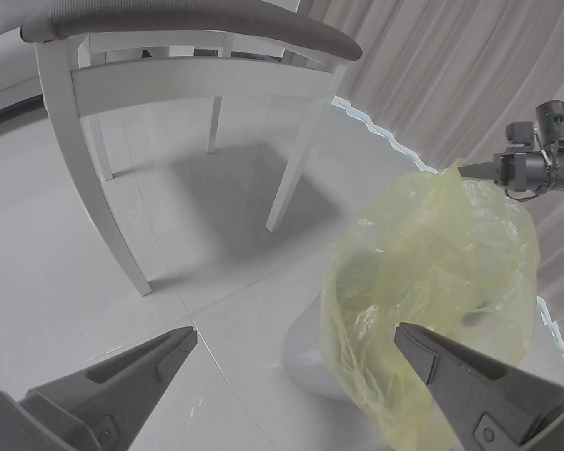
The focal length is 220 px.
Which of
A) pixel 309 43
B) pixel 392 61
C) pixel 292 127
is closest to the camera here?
pixel 309 43

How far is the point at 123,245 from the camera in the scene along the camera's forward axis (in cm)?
25.9

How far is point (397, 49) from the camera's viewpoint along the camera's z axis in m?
1.07

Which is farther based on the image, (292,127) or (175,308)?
(292,127)

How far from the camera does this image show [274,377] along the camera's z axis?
35.2cm

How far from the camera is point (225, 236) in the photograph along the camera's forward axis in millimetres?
516

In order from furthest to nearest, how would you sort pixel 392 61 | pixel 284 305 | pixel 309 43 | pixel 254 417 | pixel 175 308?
1. pixel 392 61
2. pixel 284 305
3. pixel 175 308
4. pixel 254 417
5. pixel 309 43

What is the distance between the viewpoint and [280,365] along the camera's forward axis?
369mm

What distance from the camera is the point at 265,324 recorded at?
0.41 meters

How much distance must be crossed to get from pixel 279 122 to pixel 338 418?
110.7cm

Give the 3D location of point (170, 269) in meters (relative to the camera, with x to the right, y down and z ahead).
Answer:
(-0.237, 0.094, 0.425)

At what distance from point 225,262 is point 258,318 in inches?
5.59

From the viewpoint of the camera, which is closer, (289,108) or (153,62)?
(153,62)

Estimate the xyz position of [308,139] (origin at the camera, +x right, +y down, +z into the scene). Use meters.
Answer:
(0.046, -0.151, 0.362)

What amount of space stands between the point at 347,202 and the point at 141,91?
2.247 ft

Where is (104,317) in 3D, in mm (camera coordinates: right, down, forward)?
(-338, 175, 322)

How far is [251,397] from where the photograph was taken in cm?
32.0

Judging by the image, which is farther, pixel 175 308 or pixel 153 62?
pixel 175 308

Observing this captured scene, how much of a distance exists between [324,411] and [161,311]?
0.36 metres

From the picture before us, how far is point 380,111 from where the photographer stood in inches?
52.01

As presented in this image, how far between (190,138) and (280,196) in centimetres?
48.5

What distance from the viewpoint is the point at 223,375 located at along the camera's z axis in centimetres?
33.3

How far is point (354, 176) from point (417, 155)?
763 mm
